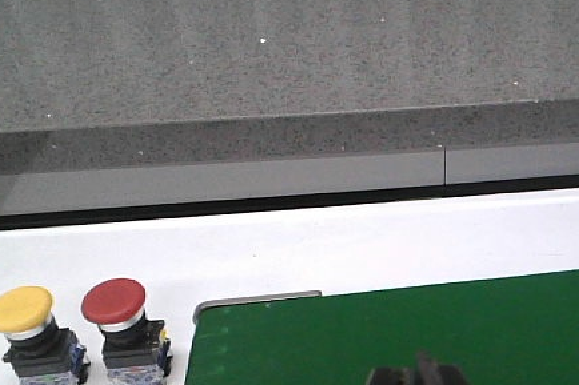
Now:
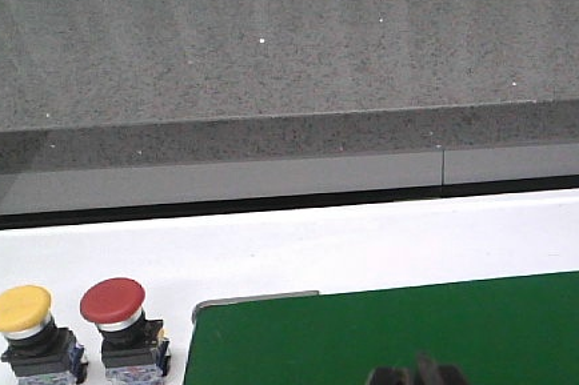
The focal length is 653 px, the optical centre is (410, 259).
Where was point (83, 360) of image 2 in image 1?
[85, 360]
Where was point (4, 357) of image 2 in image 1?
[6, 358]
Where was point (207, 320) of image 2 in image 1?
[209, 320]
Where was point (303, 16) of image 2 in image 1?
[304, 16]
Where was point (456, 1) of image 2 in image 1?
[458, 1]
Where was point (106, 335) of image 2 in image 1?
[107, 335]
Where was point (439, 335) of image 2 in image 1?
[441, 335]
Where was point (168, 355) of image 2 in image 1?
[170, 355]
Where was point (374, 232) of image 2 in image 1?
[375, 232]
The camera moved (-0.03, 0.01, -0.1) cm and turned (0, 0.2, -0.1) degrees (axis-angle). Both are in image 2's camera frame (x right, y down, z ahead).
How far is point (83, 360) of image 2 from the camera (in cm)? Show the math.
Match in image 1: (85, 360)
Lens distortion: small
With the camera's turn undone = (85, 360) rotated by (0, -0.2, 0.1) degrees = (82, 360)
Shift in x = 82 − 83 = -1 px, too small to triangulate
Depth by eye ≈ 45.8 cm
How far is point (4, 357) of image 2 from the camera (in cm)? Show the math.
Match in image 1: (6, 358)
Lens distortion: small
With the camera's turn undone = (6, 358) rotated by (0, -0.2, 0.1) degrees = (3, 358)
Shift in x = 3 − 4 = -1 px, too small to triangulate
Depth by eye ≈ 42.3 cm
